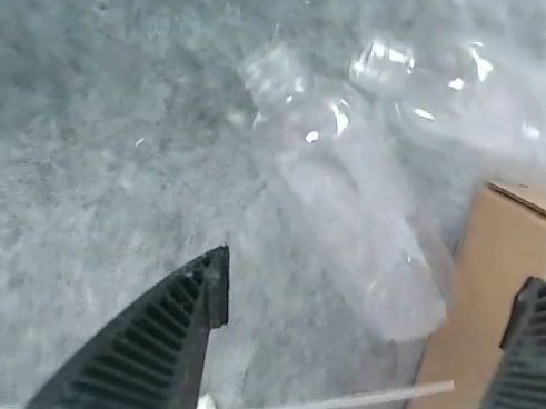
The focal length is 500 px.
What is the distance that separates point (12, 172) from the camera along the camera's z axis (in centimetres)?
17.4

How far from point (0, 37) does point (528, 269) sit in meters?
0.20

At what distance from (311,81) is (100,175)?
0.276 feet

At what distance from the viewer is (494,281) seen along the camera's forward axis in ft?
0.64

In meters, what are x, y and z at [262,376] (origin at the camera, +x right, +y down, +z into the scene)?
(-0.004, 0.072, 0.214)

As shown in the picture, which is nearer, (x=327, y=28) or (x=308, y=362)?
(x=327, y=28)

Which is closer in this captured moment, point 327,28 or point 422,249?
point 327,28

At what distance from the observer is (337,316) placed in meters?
0.21

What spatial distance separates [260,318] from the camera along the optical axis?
0.678 ft

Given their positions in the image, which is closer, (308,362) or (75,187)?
(75,187)

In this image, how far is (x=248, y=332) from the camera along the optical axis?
0.21 meters

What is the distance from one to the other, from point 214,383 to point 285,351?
0.105ft

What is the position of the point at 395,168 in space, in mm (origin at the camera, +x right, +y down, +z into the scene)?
(49, -15, 200)

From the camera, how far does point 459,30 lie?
19.1cm

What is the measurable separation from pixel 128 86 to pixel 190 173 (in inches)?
1.48

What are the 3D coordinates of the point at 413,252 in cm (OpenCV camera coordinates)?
(5.9, 2.0, 21.2)

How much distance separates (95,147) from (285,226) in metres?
0.08

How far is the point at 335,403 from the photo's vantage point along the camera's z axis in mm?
226

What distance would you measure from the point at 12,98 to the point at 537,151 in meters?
0.20

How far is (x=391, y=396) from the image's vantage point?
0.23 metres

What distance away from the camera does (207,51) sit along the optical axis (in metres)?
0.17
